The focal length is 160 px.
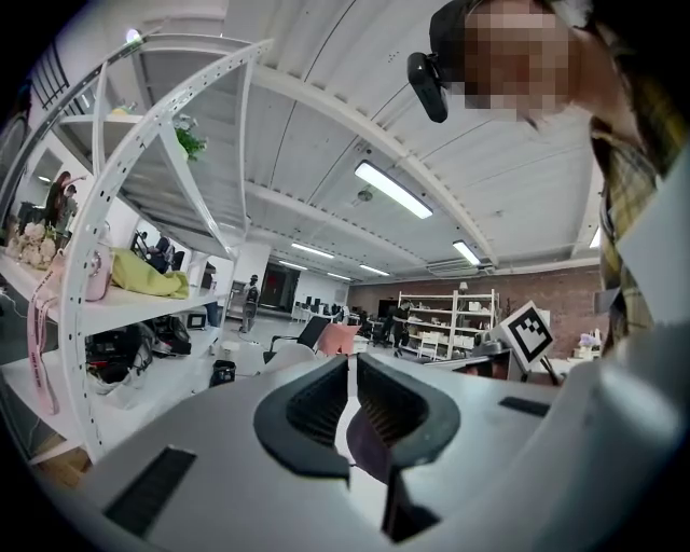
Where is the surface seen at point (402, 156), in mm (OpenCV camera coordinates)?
(563, -1238, 1430)

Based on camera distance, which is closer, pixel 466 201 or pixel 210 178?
pixel 210 178

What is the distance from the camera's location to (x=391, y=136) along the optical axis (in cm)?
138.3

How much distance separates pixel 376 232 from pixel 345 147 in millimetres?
2115

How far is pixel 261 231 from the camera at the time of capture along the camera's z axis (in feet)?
13.996

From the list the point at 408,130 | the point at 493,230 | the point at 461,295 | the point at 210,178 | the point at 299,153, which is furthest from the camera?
the point at 461,295

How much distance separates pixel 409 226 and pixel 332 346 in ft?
8.759

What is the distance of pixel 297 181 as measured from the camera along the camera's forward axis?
2.357 m

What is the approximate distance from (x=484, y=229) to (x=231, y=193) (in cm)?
375.4

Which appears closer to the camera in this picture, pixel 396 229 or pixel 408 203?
pixel 408 203

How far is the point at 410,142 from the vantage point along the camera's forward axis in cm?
142.1

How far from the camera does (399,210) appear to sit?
2655mm

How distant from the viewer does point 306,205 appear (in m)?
2.909

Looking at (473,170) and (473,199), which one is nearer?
(473,170)

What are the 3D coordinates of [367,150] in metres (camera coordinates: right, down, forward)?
(0.220, -1.478, 1.637)

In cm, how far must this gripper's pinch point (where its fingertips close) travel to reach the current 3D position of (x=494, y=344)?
17.7

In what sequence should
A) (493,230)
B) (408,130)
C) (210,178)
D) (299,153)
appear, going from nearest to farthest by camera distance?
(210,178) < (408,130) < (299,153) < (493,230)

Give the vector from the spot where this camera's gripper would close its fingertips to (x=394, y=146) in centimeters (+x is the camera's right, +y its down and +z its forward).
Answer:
(45.9, -138.4, 127.1)

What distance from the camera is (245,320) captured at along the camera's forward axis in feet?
11.760

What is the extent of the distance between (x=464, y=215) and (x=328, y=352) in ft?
10.264

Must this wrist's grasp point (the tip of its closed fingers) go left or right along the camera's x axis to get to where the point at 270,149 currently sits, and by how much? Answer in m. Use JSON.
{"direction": "left", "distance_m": 1.050}

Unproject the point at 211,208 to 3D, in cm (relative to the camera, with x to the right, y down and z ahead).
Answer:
(-144.4, -71.6, 136.3)

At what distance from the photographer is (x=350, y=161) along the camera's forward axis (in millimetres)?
1843

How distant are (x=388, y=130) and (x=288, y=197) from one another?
6.759 feet

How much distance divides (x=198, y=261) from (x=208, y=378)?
1329mm

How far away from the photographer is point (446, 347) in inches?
146.12

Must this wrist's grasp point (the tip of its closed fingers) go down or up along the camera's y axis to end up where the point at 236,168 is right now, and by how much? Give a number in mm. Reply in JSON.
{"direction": "up", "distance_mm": 737}
